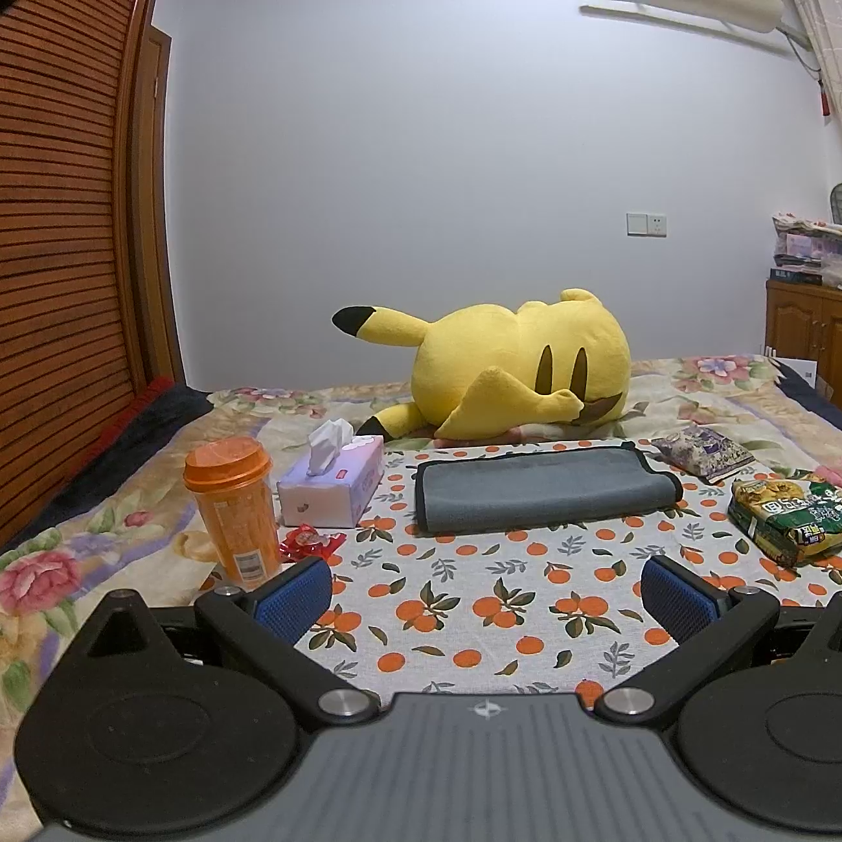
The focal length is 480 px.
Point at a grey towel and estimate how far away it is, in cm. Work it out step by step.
Pixel: (555, 486)
Edges: (415, 500), (674, 475)
Size in pixels = √((674 − 415)² + (500 − 475)²) = 260 px
Real size ≈ 29.7 cm
Distance = focal length × real size ÷ size in pixels = 480 × 29.7 ÷ 260 = 54.8 cm
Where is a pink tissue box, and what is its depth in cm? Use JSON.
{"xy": [335, 498], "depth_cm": 50.7}
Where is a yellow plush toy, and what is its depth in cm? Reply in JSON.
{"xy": [493, 370], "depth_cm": 70.2}
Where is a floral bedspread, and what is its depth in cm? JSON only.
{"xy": [145, 539], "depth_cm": 47.8}
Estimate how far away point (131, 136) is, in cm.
63.6
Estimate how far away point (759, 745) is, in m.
0.045
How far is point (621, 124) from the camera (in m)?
1.558
